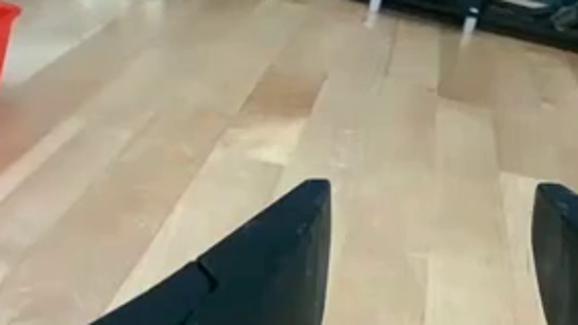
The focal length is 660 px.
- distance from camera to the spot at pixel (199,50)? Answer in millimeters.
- ~557 millimeters
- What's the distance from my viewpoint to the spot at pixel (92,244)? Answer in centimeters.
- ~34.2 centimeters
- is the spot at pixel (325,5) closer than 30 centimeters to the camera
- no
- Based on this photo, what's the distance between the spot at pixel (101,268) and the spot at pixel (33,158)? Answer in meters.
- ~0.102 meters
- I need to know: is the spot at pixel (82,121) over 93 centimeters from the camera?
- no
